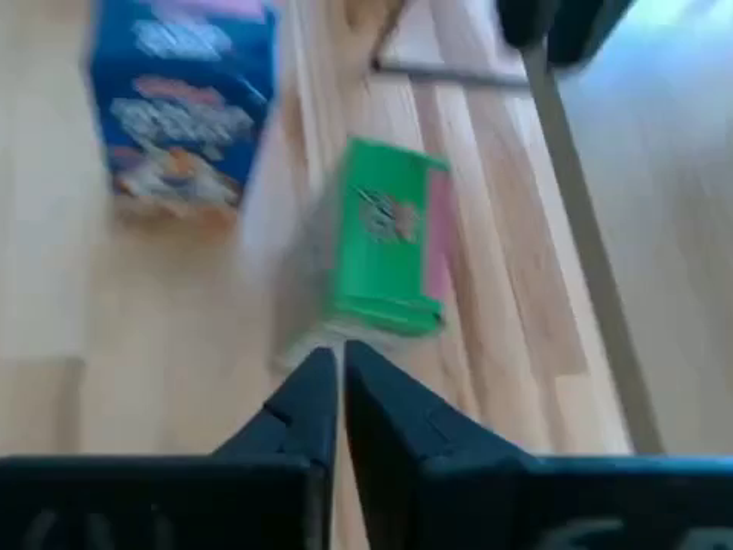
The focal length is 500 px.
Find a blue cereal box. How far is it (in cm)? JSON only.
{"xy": [182, 67], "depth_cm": 18.4}
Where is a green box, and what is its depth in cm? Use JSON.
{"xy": [365, 269], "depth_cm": 17.2}
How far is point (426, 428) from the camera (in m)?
0.07
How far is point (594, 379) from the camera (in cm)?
31.8
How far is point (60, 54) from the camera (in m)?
0.32
